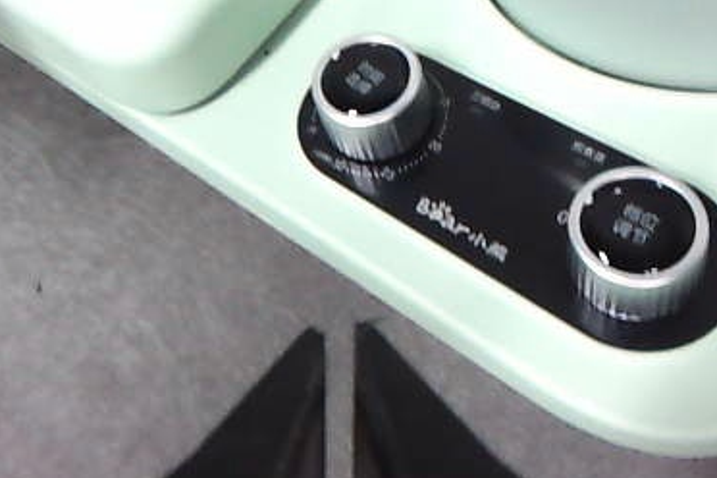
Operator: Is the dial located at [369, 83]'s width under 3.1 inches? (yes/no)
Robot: yes
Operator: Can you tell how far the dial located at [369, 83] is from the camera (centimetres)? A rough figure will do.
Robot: 25 centimetres
